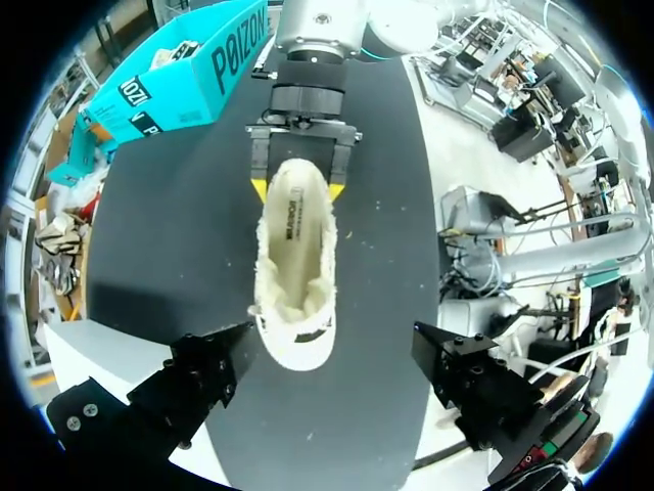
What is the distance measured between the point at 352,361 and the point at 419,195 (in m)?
0.292

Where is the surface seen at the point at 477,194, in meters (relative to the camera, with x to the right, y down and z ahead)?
(0.743, -0.288, 0.901)

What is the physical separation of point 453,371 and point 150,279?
36.7 centimetres

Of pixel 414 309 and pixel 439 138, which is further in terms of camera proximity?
pixel 439 138

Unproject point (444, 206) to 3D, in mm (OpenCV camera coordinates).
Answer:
(577, -233, 1001)

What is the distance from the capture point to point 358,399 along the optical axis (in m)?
0.276

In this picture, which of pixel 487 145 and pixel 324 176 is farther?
pixel 487 145

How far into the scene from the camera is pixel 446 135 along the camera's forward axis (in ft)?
4.520

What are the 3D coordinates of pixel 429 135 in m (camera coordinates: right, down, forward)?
(0.724, -0.862, 1.331)

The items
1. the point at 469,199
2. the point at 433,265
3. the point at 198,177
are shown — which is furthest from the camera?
the point at 469,199

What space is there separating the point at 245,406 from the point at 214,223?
27.5 centimetres

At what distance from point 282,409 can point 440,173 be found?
1525mm

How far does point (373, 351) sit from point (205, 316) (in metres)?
0.246

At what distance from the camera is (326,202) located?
0.254 metres

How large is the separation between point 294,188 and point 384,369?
0.295 m

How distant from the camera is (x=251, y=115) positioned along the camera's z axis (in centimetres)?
31.1

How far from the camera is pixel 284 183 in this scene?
0.267m

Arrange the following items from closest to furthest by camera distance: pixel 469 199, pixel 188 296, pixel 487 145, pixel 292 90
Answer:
pixel 292 90 < pixel 188 296 < pixel 469 199 < pixel 487 145

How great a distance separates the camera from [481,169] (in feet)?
4.650

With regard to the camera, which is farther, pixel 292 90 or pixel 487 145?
pixel 487 145

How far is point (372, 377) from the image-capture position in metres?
0.285

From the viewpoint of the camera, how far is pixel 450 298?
39.25 inches

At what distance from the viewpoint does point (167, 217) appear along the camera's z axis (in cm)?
25.9
